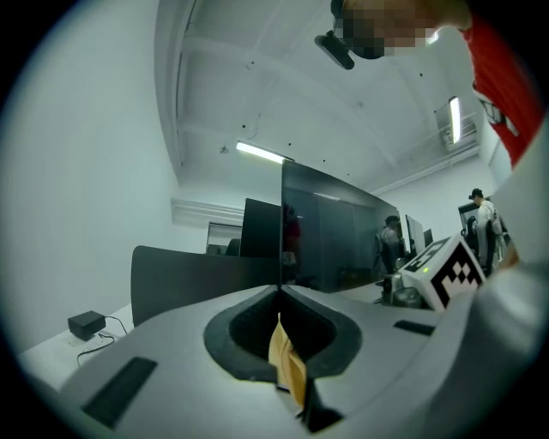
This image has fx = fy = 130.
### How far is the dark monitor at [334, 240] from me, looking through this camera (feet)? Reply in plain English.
Approximately 1.0 feet.

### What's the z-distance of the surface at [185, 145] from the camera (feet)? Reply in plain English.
It's roughly 8.3 feet from the lens.

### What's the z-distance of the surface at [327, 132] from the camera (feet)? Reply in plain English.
7.9 feet or so.

